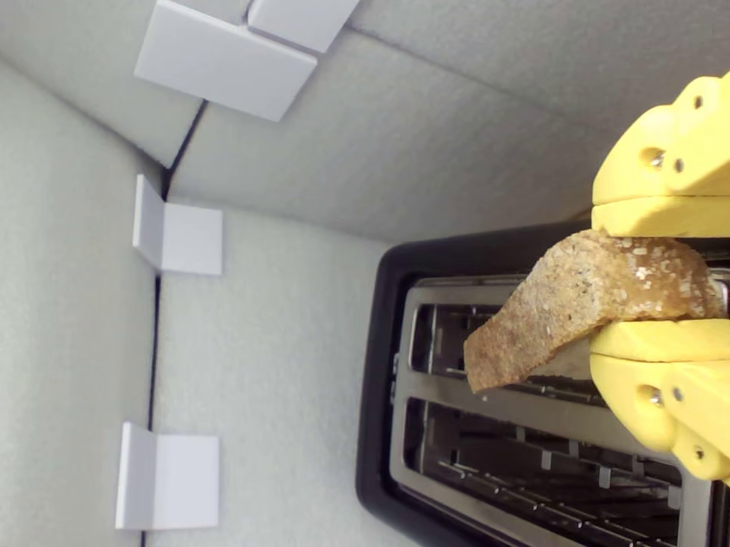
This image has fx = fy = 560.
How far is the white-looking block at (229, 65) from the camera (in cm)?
41.2
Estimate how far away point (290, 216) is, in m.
0.618
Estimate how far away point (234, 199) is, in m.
0.584
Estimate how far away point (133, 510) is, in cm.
42.1
